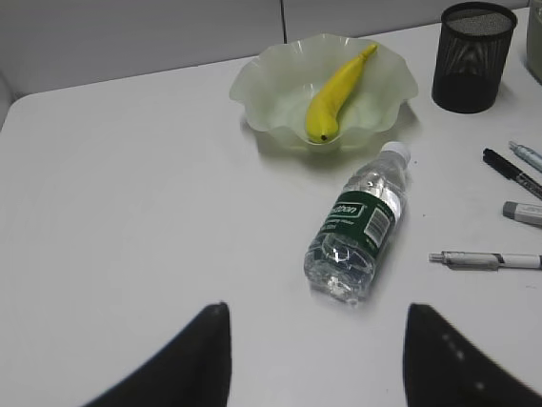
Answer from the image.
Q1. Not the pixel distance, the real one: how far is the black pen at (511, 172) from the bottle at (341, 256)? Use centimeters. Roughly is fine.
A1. 23 centimeters

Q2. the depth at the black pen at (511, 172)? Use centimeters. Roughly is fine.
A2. 49 centimeters

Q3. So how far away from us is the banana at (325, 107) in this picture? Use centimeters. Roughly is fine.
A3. 51 centimeters

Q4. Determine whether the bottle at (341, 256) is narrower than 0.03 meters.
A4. no

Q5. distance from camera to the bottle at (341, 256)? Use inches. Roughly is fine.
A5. 15 inches

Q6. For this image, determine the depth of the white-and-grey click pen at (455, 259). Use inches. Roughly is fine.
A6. 16 inches

